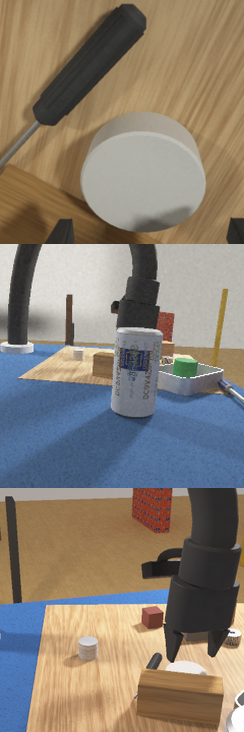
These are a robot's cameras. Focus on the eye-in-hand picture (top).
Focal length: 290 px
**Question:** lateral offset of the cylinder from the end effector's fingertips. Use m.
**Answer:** 0.002m to the left

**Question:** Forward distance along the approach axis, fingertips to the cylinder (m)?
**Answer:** 0.022m

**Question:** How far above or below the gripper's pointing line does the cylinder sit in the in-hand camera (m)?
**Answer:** 0.011m up

